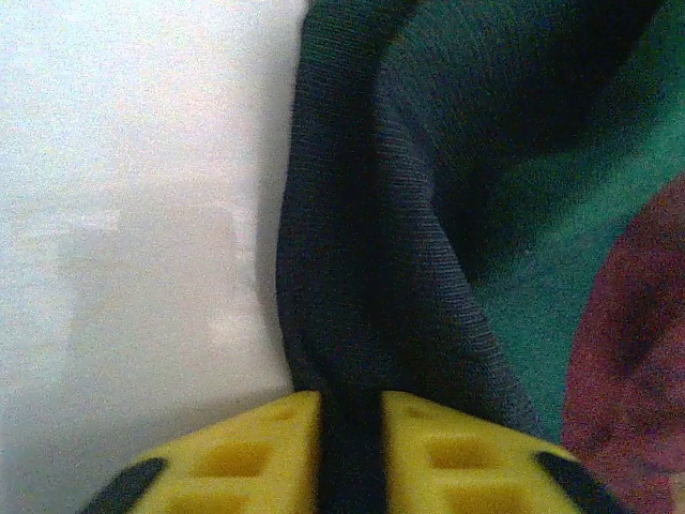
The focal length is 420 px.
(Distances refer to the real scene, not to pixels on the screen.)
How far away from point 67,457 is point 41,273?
1.35 inches

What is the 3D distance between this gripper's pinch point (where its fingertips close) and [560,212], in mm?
65

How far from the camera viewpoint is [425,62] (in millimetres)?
90

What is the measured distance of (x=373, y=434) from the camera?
0.282 feet

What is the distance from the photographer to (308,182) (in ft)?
0.29

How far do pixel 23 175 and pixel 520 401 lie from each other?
9.7cm

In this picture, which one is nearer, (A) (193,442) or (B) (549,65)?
(A) (193,442)

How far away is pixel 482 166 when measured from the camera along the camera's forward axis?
100 millimetres

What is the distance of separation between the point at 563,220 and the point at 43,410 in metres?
0.11

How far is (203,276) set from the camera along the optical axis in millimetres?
86

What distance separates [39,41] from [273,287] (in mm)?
63

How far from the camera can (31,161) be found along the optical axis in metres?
0.07

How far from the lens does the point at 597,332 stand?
0.12m

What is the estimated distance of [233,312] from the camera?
0.09 meters

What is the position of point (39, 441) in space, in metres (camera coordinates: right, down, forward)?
(-0.055, 0.033, 0.075)

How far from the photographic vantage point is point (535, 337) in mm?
109

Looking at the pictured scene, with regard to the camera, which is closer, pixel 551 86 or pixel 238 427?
pixel 238 427

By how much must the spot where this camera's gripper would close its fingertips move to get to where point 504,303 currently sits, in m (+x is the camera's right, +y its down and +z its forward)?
(0.038, -0.023, 0.009)

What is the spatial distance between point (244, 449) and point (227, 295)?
3.1 centimetres

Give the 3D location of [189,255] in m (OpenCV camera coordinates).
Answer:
(-0.031, 0.000, 0.085)

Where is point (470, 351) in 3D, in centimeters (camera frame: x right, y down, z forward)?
(2.3, 1.7, 7.5)

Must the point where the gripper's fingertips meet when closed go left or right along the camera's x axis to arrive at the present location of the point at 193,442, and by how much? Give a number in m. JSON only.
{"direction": "left", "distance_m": 0.026}

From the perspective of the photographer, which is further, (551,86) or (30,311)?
(551,86)

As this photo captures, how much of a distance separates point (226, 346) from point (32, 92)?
59mm

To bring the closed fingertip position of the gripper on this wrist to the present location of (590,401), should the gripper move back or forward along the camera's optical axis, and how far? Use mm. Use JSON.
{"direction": "forward", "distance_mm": 26}
